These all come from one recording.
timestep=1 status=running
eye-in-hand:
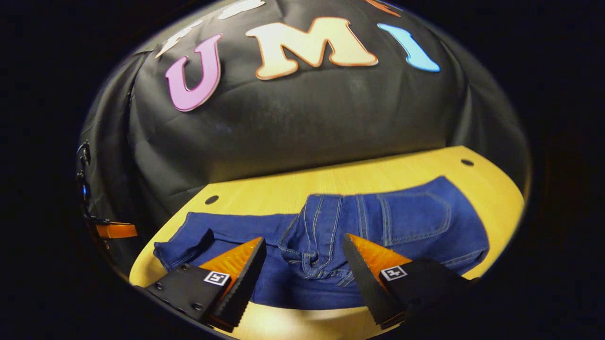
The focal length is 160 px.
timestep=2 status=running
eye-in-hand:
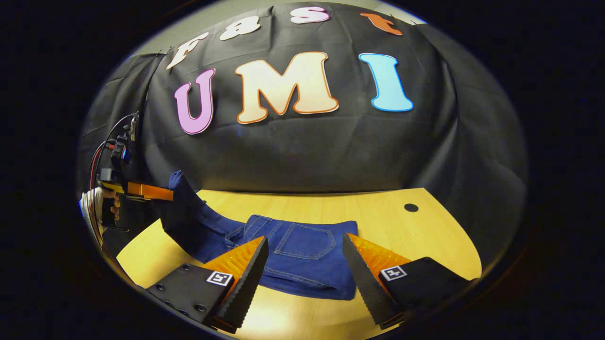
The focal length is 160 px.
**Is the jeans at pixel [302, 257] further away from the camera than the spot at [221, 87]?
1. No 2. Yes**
1.

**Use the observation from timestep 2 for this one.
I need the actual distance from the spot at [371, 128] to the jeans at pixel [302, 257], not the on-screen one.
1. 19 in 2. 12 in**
1.

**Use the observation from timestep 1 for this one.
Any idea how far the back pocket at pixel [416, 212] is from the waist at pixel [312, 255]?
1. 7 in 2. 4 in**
1.

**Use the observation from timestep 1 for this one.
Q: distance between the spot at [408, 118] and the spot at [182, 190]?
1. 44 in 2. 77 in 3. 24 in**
1.

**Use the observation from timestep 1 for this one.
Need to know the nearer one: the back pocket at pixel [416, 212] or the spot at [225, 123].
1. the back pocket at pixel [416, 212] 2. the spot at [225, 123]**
1.

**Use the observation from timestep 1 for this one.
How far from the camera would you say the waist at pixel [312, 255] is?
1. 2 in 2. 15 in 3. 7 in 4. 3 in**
3.

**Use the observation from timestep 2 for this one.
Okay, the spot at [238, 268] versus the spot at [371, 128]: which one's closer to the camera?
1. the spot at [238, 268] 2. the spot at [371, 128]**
1.

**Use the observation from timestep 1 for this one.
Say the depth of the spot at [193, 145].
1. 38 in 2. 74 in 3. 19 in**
3.

